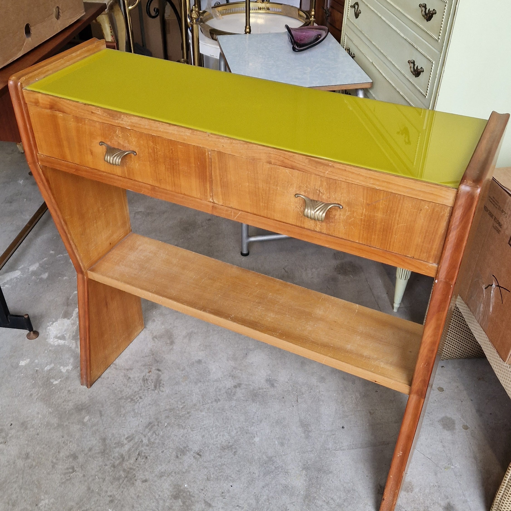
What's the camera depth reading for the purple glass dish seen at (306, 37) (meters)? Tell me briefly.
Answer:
Approximately 2.73 meters.
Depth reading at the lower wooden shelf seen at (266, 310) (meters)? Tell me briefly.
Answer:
The depth is 1.90 meters.
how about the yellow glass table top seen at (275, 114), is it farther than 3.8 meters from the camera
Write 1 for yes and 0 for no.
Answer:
0
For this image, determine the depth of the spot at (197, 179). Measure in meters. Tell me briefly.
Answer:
About 1.62 meters.
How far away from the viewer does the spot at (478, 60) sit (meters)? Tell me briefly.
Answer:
About 1.96 meters.
